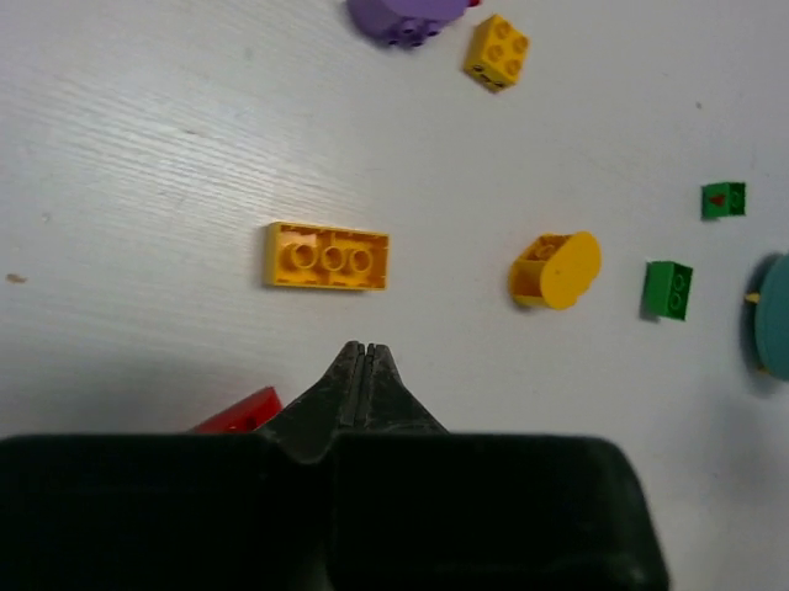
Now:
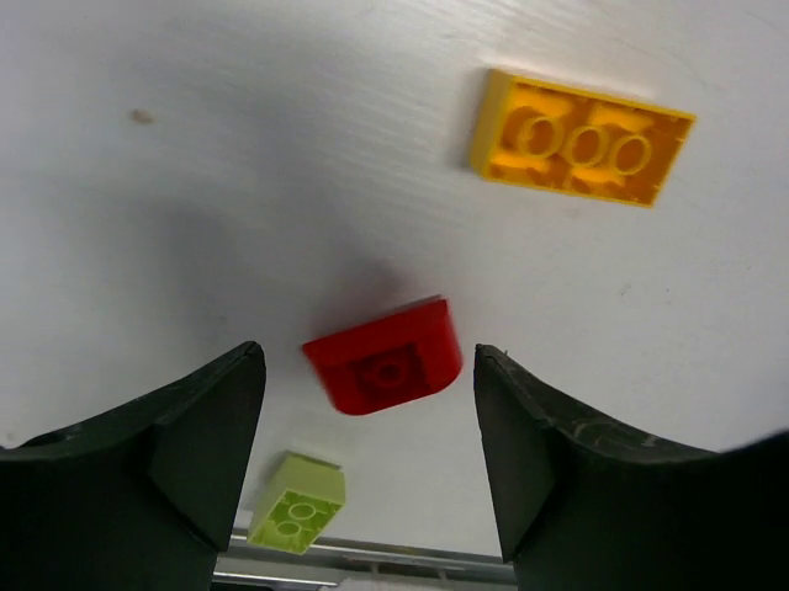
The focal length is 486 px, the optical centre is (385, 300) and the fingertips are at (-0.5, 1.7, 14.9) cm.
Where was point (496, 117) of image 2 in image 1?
[274, 248]
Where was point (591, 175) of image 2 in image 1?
[343, 276]
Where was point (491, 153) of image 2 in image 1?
[276, 269]
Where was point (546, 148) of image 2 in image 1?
[310, 262]
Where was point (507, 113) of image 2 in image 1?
[281, 246]
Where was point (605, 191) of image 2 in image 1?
[355, 283]
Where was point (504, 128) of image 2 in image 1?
[282, 255]
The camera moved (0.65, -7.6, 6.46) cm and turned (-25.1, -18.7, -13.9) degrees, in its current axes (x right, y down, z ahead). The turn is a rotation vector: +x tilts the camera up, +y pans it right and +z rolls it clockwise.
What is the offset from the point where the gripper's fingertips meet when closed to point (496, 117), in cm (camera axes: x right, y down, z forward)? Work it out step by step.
Match in image 1: (274, 248)
Lens distortion: small
Corrected for the turn = (274, 248) rotated by (25.1, 18.7, 13.9) degrees = (478, -1)
Parallax in y = -1 − 117 = -118 px
Pixels from centre = -1 − 300 = -301 px
Depth = (focal length × move down − pixels from centre × move ahead) / parallax = (486 × (-7.6) − (-301) × 6.46) / (-118) = (-3693.6 − (-1944.46)) / (-118) = -1749.14 / (-118) = 14.8 cm
Right of the camera = (x − centre x) × depth / focal length = (496 − 385) × 14.8 / 486 = 3.4 cm
Down from the camera = (y − centre y) × depth / focal length = (117 − 300) × 14.8 / 486 = -5.6 cm
From the fingertips = (right, down, depth) − fingertips = (3.4, -5.6, 14.8) − (-0.5, 1.7, 14.9) = (3.9, -7.3, -0.1) cm
Between the fingers? no
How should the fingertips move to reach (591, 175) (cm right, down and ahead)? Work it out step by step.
Match in image 1: (343, 276)
Lens distortion: small
Corrected for the turn = (343, 276) rotated by (25.1, 18.7, 13.9) degrees = (548, 48)
Parallax in y = 48 − 175 = -127 px
Pixels from centre = 48 − 300 = -252 px
Depth = (focal length × move down − pixels from centre × move ahead) / parallax = (486 × (-7.6) − (-252) × 6.46) / (-127) = (-3693.6 − (-1627.92)) / (-127) = -2065.68 / (-127) = 16.3 cm
Right of the camera = (x − centre x) × depth / focal length = (591 − 385) × 16.3 / 486 = 6.9 cm
Down from the camera = (y − centre y) × depth / focal length = (175 − 300) × 16.3 / 486 = -4.2 cm
From the fingertips = (right, down, depth) − fingertips = (6.9, -4.2, 16.3) − (-0.5, 1.7, 14.9) = (7.4, -5.9, 1.4) cm
Between the fingers? no
